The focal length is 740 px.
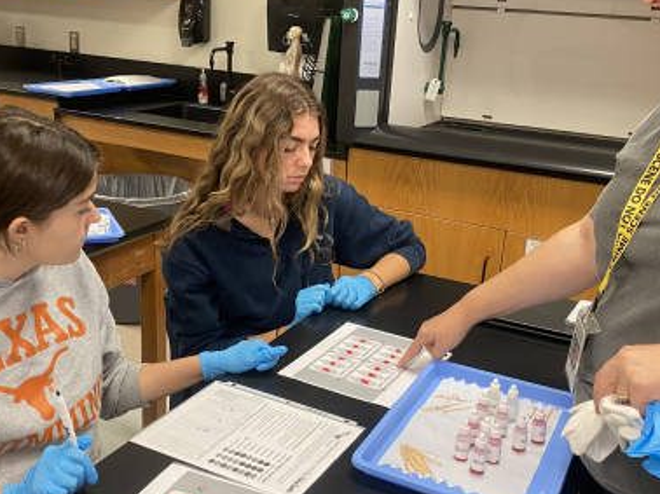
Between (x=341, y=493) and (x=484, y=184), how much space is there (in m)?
1.80

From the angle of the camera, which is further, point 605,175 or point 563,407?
point 605,175

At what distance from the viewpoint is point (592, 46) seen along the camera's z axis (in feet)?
9.43

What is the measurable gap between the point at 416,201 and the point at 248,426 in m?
1.75

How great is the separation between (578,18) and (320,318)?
6.49 ft

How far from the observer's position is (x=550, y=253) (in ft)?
3.84

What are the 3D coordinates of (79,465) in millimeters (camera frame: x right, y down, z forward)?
(-304, 265, 895)

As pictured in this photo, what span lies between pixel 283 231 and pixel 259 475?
0.76 meters

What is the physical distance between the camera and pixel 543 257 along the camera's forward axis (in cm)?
117

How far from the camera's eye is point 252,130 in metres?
1.50

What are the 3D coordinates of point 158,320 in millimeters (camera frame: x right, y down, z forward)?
(-512, 219, 2205)

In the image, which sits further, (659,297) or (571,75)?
(571,75)

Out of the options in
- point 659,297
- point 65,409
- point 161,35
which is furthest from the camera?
point 161,35

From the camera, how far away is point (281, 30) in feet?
9.91

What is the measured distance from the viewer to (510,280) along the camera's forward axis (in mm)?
1194

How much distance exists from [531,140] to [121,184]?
1.76 meters

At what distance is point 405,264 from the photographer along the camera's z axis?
1695 mm

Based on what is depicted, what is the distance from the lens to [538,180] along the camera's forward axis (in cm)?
248

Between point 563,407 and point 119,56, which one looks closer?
point 563,407

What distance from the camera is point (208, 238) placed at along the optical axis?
1537 millimetres

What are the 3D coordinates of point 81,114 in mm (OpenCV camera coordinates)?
(-1096, -584, 3279)

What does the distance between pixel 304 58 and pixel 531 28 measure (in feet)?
2.96

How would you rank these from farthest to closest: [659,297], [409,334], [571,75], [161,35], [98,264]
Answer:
[161,35] > [571,75] > [98,264] > [409,334] > [659,297]
